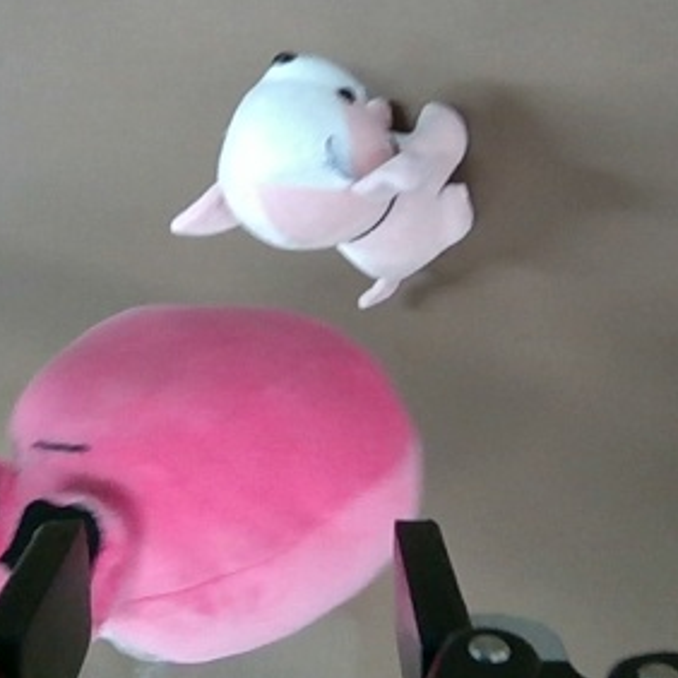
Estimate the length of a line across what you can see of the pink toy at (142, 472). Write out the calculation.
Actual span ≈ 9.5 cm
Endpoints: (115, 644), (170, 307)
Span in the image = sqrt((170 - 115)^2 + (644 - 307)^2) = 341 px
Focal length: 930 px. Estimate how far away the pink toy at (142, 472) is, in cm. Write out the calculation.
Depth = focal length * actual span / span in the image = 930 * 9.5 / 341 = 25.9 cm
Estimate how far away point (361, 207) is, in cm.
52.5
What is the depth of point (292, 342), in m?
0.271
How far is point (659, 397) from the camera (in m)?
0.580
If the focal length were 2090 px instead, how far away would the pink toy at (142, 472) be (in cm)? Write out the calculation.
Depth = focal length * actual span / span in the image = 2090 * 9.5 / 341 = 58.2 cm
